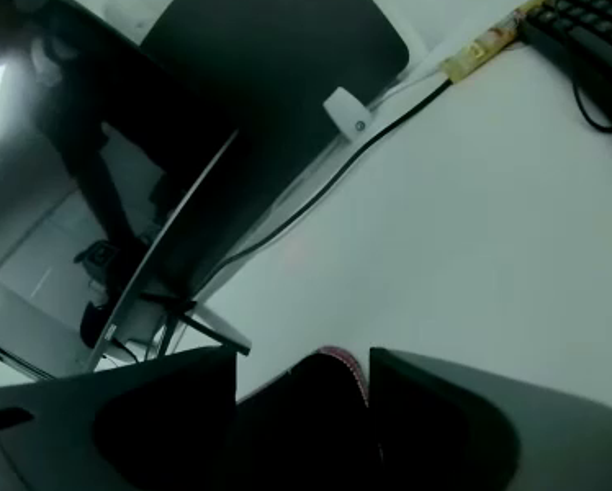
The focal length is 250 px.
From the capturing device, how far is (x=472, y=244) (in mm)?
126

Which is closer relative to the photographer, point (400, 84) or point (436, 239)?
point (436, 239)

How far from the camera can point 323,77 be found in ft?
0.803

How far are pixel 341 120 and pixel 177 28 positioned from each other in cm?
20.9

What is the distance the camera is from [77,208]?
0.172 meters

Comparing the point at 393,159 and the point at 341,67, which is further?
the point at 341,67

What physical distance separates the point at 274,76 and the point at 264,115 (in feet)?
0.148

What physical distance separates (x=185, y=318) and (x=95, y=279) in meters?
0.141

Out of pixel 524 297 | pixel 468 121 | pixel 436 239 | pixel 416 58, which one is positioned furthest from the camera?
pixel 416 58

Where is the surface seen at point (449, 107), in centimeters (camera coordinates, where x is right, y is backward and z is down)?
(13.2, -19.0, -12.5)

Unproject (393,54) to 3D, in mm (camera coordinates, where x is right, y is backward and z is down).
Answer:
(106, -240, -225)

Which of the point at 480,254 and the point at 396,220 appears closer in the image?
the point at 480,254

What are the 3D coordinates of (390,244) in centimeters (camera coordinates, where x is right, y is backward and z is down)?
(6.0, -17.1, 0.0)

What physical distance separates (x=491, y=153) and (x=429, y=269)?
9.2 cm

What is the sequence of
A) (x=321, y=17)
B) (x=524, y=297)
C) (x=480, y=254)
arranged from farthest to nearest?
1. (x=321, y=17)
2. (x=480, y=254)
3. (x=524, y=297)

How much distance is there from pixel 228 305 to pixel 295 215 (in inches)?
5.68

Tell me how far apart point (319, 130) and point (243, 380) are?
28.5cm

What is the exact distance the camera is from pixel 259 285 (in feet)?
0.894

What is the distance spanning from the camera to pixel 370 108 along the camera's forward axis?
27.7 cm

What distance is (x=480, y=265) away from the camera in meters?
0.117

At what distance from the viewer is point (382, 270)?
0.165 metres

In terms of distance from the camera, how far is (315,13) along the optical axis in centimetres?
20.1

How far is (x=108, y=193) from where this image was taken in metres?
0.171
